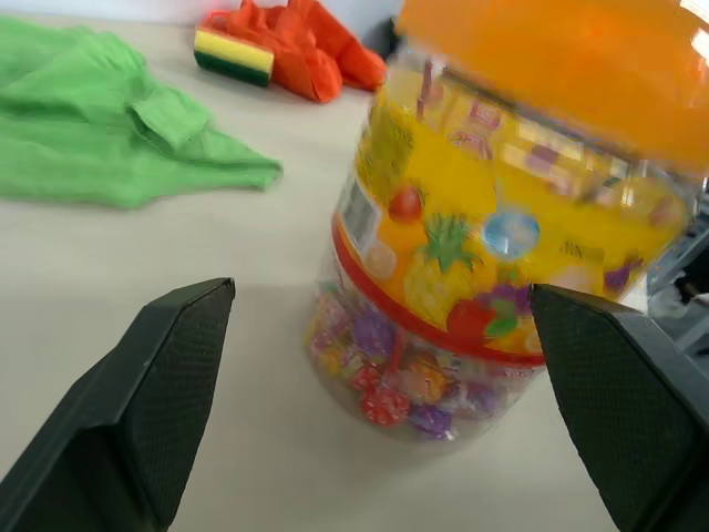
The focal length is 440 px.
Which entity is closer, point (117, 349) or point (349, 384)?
point (117, 349)

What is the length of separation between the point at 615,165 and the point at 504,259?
4.5cm

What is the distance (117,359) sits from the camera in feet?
0.207

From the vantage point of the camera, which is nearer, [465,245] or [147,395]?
[147,395]

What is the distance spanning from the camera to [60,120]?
32.5 cm

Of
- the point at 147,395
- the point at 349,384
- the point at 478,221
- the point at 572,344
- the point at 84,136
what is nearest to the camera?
the point at 147,395

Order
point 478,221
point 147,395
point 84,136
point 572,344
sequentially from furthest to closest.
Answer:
point 84,136
point 478,221
point 572,344
point 147,395

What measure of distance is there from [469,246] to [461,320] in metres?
0.033

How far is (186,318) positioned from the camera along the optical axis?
2.92 inches

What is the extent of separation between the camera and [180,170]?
13.10 inches

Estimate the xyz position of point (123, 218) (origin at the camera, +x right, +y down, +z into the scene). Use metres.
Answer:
(-0.142, -0.029, 0.269)

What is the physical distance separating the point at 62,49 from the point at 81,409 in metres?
0.468

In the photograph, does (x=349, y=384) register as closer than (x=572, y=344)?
No

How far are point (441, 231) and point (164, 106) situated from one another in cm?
31.6

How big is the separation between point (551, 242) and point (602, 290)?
36mm

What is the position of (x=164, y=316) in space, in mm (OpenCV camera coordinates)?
(-31, 8, 72)

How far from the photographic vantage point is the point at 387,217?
0.580 ft

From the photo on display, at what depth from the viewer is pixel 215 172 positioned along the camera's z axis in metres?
0.348

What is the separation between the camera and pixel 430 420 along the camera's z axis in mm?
212

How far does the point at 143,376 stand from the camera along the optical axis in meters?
0.060

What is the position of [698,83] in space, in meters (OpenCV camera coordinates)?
(0.095, -0.050, 0.117)

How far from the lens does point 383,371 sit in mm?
206

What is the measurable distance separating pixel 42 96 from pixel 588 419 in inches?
15.94
